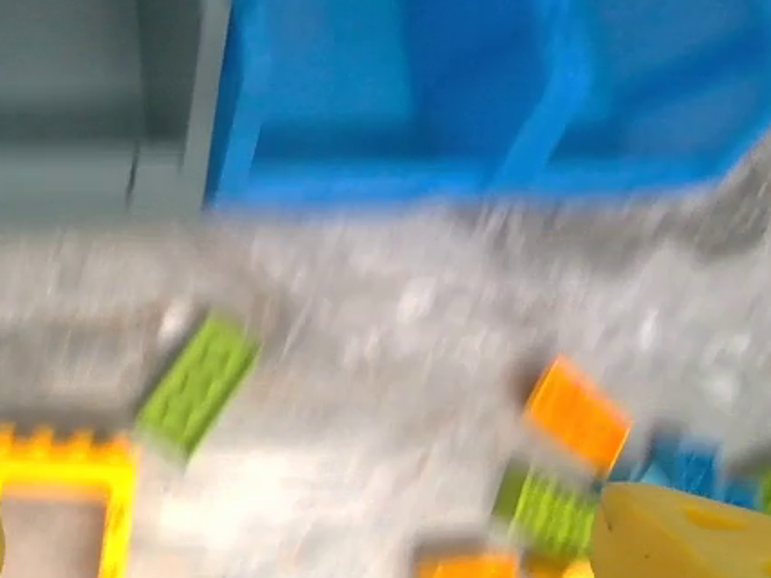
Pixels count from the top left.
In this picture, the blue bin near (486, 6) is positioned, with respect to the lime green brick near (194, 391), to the right.
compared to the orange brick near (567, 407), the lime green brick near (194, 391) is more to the left in this shot.
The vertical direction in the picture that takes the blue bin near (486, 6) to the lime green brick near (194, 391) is down.
